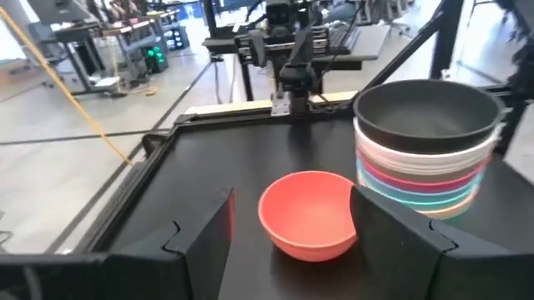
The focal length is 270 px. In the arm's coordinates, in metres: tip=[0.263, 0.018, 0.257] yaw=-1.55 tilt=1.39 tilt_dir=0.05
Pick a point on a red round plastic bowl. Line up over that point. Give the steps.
Red round plastic bowl: at (304, 201)
Where the gripper would land: below the picture
Error right in the picture ≈ 0.018 m
Error up in the picture ≈ 0.259 m
Picture right, in the arm's axes = (cos(yaw), sin(yaw)) = (cos(-1.55), sin(-1.55)) = (0.021, -1.000)
Picture up, in the arm's axes = (-sin(yaw), cos(yaw)) = (1.000, 0.021)
Move = error right × picture right + error up × picture up = 0.018 × (0.021, -1.000) + 0.259 × (1.000, 0.021) = (0.259, -0.013) m
New position = tip + move = (0.263, 0.018) + (0.259, -0.013) = (0.522, 0.005) m
Distance to move = √(0.259² + (-0.013)²) = 0.259 m
Lined up before moving (within 0.02 m)? 0.259 ≥ 0.02, so no
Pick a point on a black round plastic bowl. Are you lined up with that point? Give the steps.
Black round plastic bowl: at (425, 117)
Where the gripper would land: below the picture
Error right in the picture ≈ 0.191 m
Error up in the picture ≈ 0.258 m
Picture right, in the arm's axes = (cos(yaw), sin(yaw)) = (cos(-1.55), sin(-1.55)) = (0.021, -1.000)
Picture up, in the arm's axes = (-sin(yaw), cos(yaw)) = (1.000, 0.021)
Move = error right × picture right + error up × picture up = 0.191 × (0.021, -1.000) + 0.258 × (1.000, 0.021) = (0.262, -0.186) m
New position = tip + move = (0.263, 0.018) + (0.262, -0.186) = (0.525, -0.168) m
Distance to move = √(0.262² + (-0.186)²) = 0.321 m
Lined up (within 0.02 m)? 0.321 ≥ 0.02, so no
